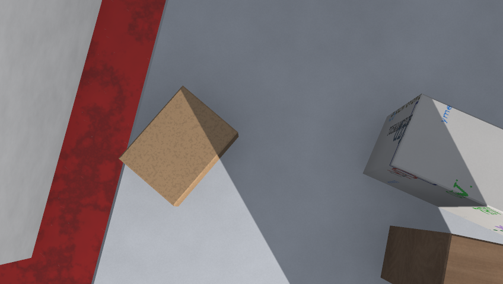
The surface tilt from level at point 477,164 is 0°.
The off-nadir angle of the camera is 6°.
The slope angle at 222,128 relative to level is 0°.
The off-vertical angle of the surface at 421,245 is 0°.
